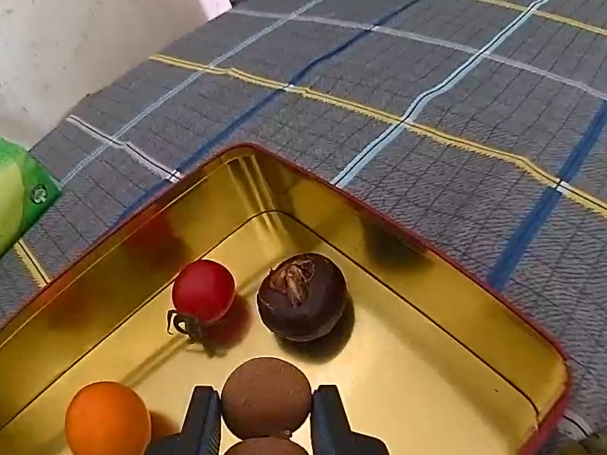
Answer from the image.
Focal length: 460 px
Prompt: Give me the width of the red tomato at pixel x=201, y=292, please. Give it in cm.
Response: 2.7 cm.

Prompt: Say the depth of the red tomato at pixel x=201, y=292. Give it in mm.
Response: 197 mm.

